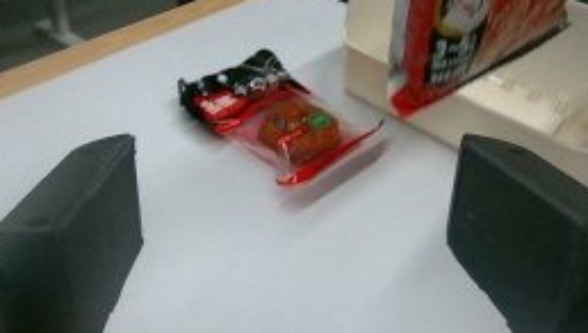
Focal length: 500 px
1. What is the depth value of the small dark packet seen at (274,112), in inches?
roughly 15.6 inches
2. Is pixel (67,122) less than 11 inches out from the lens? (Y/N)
N
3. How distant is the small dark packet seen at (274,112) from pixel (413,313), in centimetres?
roughly 18.9 centimetres
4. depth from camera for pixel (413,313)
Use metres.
roughly 0.286 metres
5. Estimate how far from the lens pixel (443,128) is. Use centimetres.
roughly 40.2 centimetres
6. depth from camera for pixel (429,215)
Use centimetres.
roughly 35.1 centimetres
